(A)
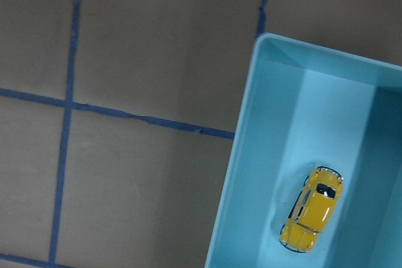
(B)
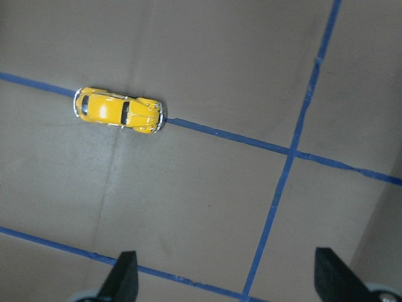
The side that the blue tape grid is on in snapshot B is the right.
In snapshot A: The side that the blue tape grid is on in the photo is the left.
